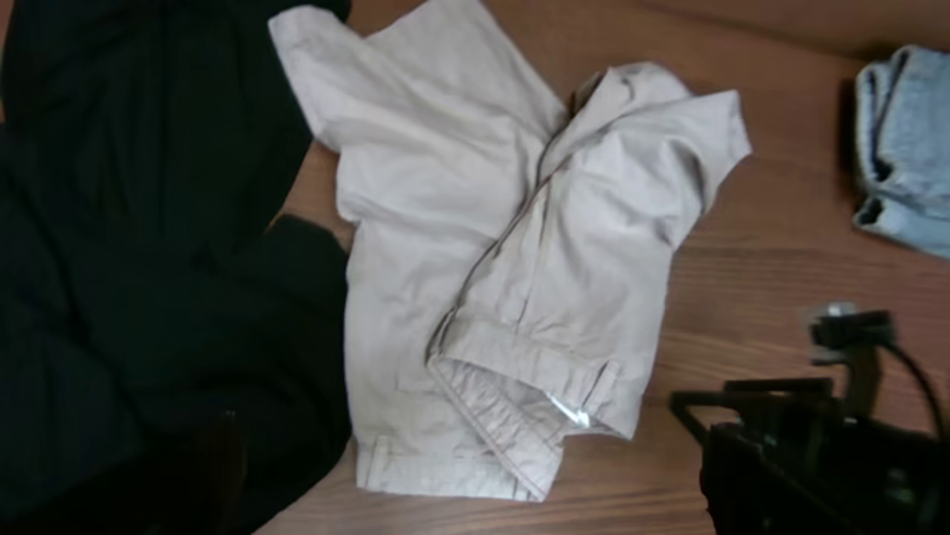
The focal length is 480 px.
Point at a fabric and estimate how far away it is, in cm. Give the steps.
Pixel: (526, 207)
Edges: (348, 267), (712, 197)
Size in pixels = √((712 - 348)² + (267 - 197)²) = 371 px
Actual size ≈ 35.6 cm
Depth = focal length · actual size / size in pixels = 480 · 35.6 / 371 = 46.1 cm
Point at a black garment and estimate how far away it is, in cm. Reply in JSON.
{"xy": [172, 305], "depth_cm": 40.3}
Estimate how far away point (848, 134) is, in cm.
59.0
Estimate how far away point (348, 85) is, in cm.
45.3
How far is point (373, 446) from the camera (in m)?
0.438
